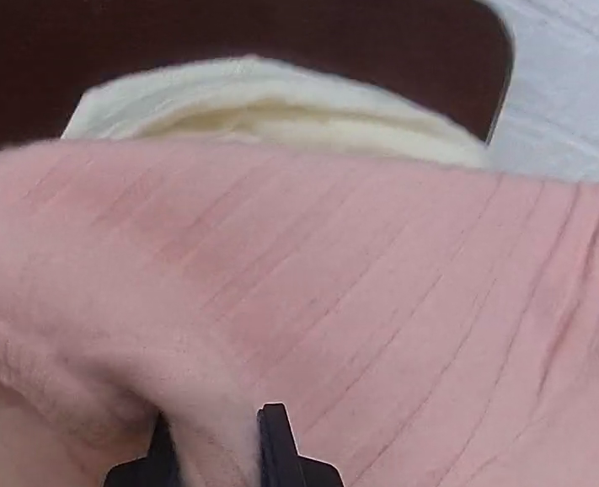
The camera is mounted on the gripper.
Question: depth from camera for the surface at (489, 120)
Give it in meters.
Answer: 0.287 m

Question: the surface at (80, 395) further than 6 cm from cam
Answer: Yes

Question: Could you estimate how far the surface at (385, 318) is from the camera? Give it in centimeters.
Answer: 17.7 cm

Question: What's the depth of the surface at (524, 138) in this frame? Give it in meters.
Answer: 0.345 m

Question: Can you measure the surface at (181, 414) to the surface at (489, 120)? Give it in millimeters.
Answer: 255 mm

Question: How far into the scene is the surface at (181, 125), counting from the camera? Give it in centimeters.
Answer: 23.3 cm

